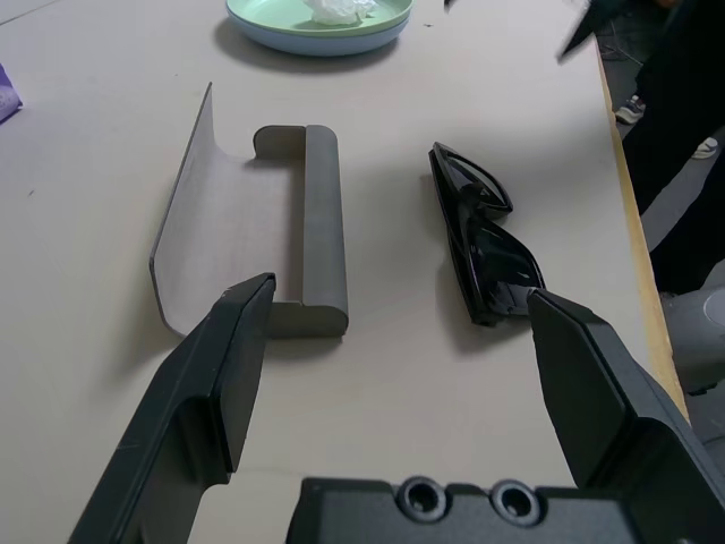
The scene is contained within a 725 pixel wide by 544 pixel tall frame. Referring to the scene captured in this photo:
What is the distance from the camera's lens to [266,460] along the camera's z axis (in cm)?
18.8

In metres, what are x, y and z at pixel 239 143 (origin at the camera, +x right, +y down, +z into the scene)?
(-0.092, -0.100, 0.333)

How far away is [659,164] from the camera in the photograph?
0.978 meters

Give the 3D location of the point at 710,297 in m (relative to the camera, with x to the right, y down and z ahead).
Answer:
(0.340, 0.020, 0.430)

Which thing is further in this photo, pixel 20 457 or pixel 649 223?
pixel 649 223

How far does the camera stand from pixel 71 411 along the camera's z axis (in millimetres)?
194

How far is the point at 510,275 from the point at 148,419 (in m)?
0.211

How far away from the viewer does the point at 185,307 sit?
0.231 meters

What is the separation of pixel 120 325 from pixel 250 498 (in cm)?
11.1

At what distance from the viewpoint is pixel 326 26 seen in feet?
1.513

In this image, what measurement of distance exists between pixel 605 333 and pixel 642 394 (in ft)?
0.057

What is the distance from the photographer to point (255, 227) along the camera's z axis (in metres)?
0.275

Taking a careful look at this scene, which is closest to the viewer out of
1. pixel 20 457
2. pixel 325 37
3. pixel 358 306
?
pixel 20 457

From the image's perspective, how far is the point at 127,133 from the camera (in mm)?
332

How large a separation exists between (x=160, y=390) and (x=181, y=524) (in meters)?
0.024

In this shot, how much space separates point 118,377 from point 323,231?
0.122 metres

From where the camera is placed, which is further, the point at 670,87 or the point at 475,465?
the point at 670,87

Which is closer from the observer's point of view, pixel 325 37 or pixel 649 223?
pixel 325 37

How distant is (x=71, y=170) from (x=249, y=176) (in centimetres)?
12.0

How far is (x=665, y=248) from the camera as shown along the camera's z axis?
1.047 meters

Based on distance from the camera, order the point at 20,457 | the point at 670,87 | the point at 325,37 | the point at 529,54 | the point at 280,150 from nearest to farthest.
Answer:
the point at 20,457 → the point at 280,150 → the point at 325,37 → the point at 529,54 → the point at 670,87

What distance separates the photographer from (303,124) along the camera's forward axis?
0.356 metres

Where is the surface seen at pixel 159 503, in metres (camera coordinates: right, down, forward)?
(-0.031, 0.035, 0.068)
